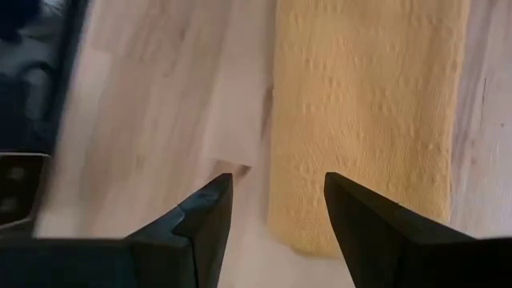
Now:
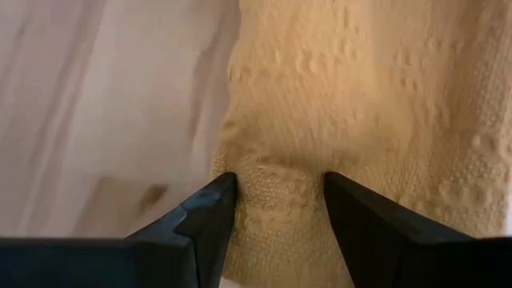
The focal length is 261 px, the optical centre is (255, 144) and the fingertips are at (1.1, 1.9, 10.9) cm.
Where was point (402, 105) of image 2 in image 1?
[380, 123]
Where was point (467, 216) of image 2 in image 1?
[427, 192]
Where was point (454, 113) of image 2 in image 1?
[417, 127]
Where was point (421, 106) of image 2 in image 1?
[394, 123]
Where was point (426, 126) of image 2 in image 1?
[399, 136]
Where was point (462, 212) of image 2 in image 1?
[423, 189]
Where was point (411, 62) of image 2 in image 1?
[386, 95]
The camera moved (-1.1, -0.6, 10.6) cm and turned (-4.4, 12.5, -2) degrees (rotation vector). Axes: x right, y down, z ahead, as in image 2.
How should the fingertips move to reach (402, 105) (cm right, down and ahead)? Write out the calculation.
In image 1: (380, 123)
Lens distortion: small
With the camera's turn undone = (380, 123) rotated by (4.4, -12.5, 2) degrees = (317, 108)
Parallax in x = 317 - 402 = -85 px
Pixels from centre = 317 - 255 = 62 px
Depth = (focal length * move right - pixels from centre * move ahead) / parallax = (261 * (-1.1) - 62 * 10.6) / (-85) = (-287.1 - 657.2) / (-85) = -944.3 / (-85) = 11.1 cm
Right of the camera = (x - centre x) * depth / focal length = (402 - 255) * 11.1 / 261 = 6.3 cm
Down from the camera = (y - centre y) * depth / focal length = (105 - 144) * 11.1 / 261 = -1.7 cm
From the fingertips = (right, down, depth) - fingertips = (6.3, -1.7, 11.1) - (1.1, 1.9, 10.9) = (5.2, -3.6, 0.2) cm
Is that point where the fingertips would close? no
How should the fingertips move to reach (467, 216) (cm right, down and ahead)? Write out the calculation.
In image 1: (427, 192)
Lens distortion: small
With the camera's turn undone = (427, 192) rotated by (4.4, -12.5, 2) degrees = (352, 172)
Parallax in x = 352 - 467 = -115 px
Pixels from centre = 352 - 255 = 97 px
Depth = (focal length * move right - pixels from centre * move ahead) / parallax = (261 * (-1.1) - 97 * 10.6) / (-115) = (-287.1 - 1028.2) / (-115) = -1315.3 / (-115) = 11.4 cm
Right of the camera ≈ 9.4 cm
Down from the camera ≈ 3.2 cm
From the fingertips = (right, down, depth) - fingertips = (9.4, 3.2, 11.4) - (1.1, 1.9, 10.9) = (8.3, 1.3, 0.5) cm
Is that point where the fingertips would close? no
